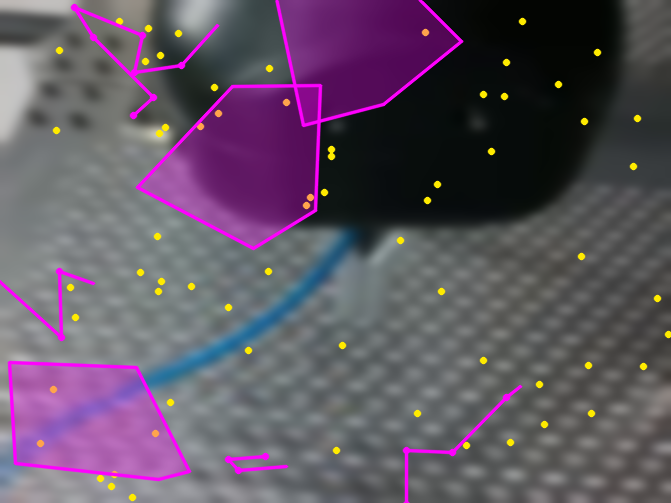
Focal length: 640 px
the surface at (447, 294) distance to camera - 36.9 centimetres.
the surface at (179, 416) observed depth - 31.3 centimetres.
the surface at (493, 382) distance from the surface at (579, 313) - 7.2 centimetres.
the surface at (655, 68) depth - 52.5 centimetres.
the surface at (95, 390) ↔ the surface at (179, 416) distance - 4.6 centimetres.
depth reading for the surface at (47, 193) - 40.2 centimetres.
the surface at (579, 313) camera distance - 36.8 centimetres.
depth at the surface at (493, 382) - 33.7 centimetres.
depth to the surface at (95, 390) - 31.9 centimetres.
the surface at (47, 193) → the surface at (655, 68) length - 46.9 centimetres.
